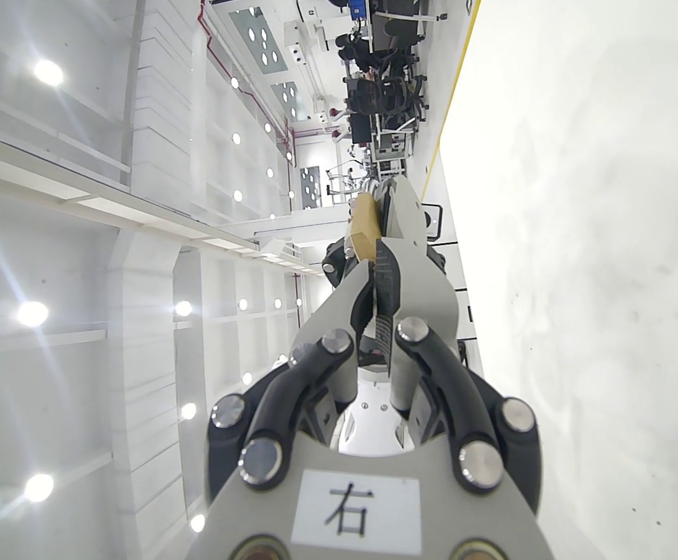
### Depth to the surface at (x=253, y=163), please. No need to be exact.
576 cm.

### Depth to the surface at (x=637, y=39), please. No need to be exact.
13 cm.

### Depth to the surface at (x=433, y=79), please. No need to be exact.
338 cm.

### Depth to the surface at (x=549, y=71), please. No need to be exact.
21 cm.

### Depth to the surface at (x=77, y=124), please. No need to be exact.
294 cm.

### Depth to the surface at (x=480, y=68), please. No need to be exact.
34 cm.

